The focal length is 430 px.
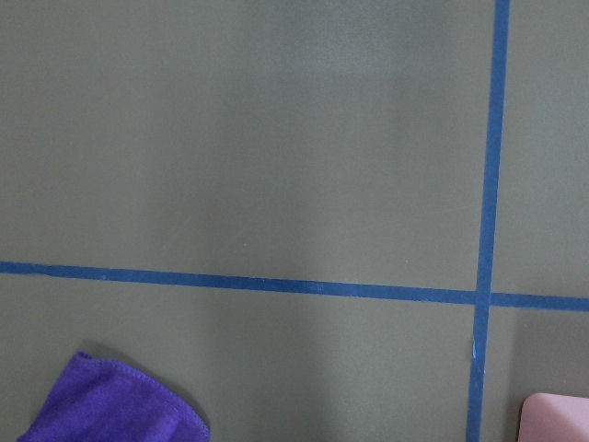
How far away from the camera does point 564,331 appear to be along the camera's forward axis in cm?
30.6

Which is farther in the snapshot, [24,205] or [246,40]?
[24,205]

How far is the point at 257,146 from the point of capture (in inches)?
12.60

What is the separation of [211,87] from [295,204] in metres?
0.110

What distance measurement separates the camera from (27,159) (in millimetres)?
337

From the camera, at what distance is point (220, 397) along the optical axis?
1.089ft

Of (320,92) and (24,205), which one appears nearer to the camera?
(320,92)

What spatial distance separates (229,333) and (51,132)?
0.211 metres

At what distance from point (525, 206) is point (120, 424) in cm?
34.1

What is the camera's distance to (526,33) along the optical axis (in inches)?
11.81

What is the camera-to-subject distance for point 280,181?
0.320 m

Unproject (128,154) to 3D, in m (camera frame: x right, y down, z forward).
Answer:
(-0.129, -0.051, 0.329)

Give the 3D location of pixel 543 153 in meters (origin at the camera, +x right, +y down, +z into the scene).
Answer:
(0.176, -0.047, 0.302)

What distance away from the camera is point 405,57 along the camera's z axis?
1.011ft

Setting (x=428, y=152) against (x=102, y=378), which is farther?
(x=102, y=378)

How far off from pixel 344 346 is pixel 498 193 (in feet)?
0.520

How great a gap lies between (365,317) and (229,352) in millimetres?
108

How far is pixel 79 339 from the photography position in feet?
1.117

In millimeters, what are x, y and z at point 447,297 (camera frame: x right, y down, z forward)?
(111, 57, 312)

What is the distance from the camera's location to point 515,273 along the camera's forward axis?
307mm

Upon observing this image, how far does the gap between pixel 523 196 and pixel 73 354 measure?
0.366 m
